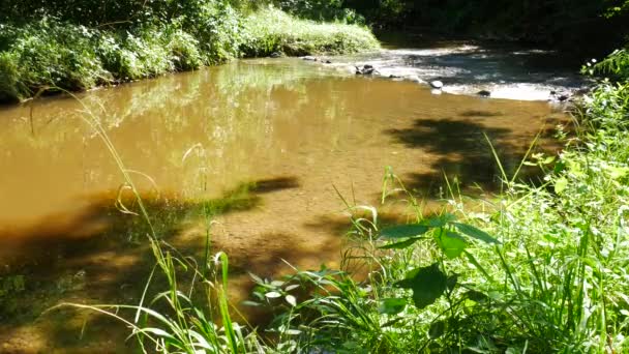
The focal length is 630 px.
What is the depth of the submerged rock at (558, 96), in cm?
1014.5
